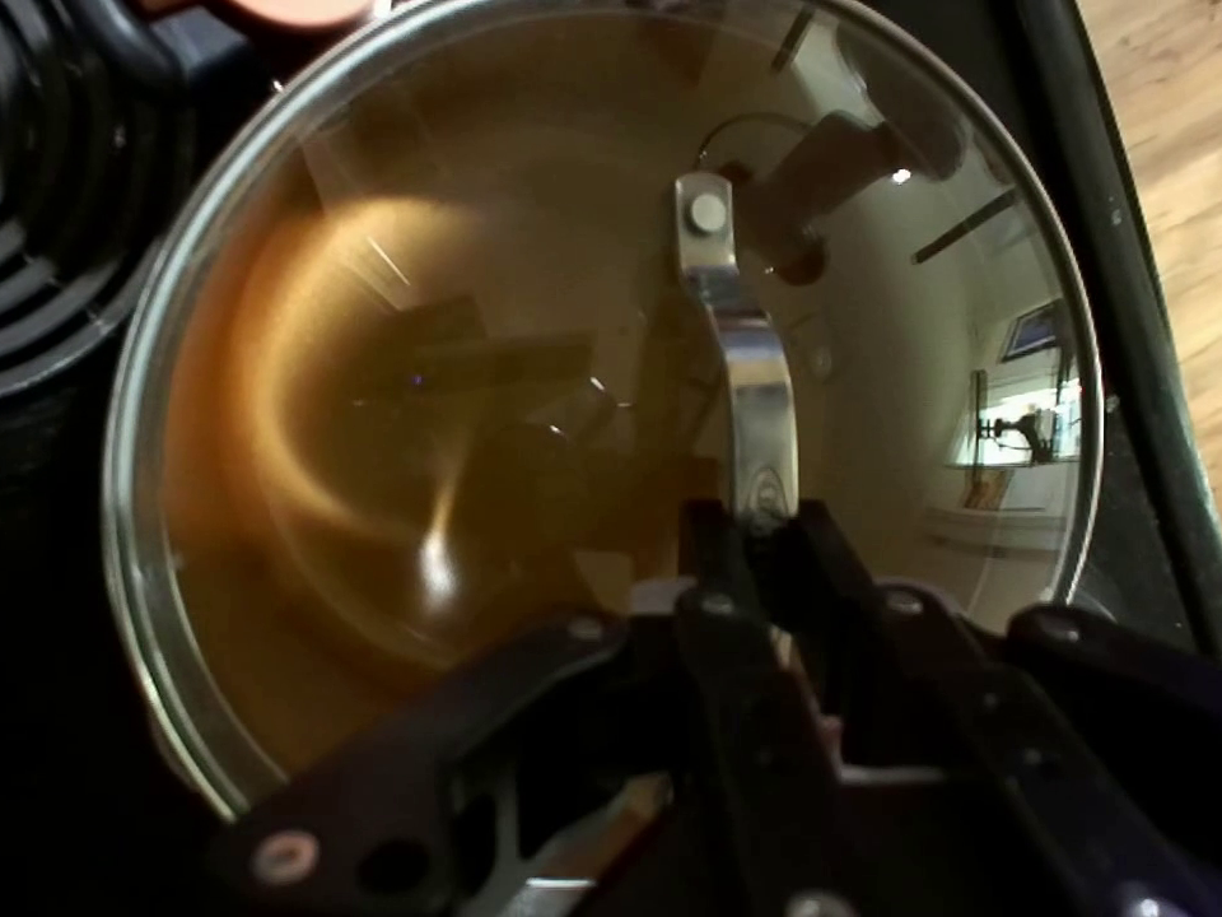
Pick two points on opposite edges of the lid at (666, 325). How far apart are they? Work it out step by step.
True size ~ 20.9 cm
Edges: (108, 460), (1060, 231)
Size in the image = sqrt((1060 - 108)**2 + (460 - 231)**2) = 979 px
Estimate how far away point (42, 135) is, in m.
0.288
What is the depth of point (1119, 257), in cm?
37.8
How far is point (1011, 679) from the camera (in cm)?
10.3
